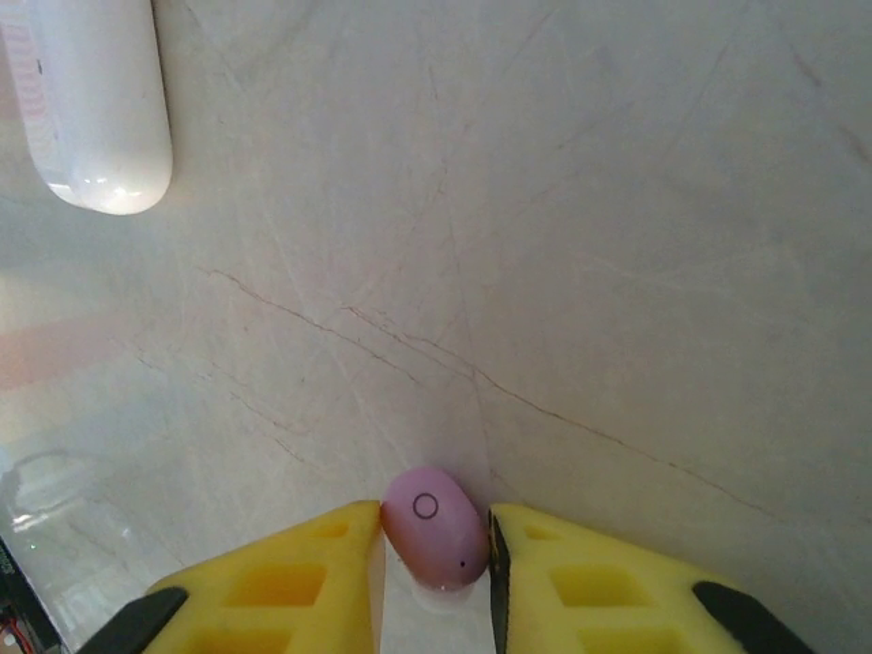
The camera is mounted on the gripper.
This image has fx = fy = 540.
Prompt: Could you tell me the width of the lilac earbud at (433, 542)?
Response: 1.5 cm

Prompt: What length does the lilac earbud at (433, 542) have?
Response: 2.1 cm

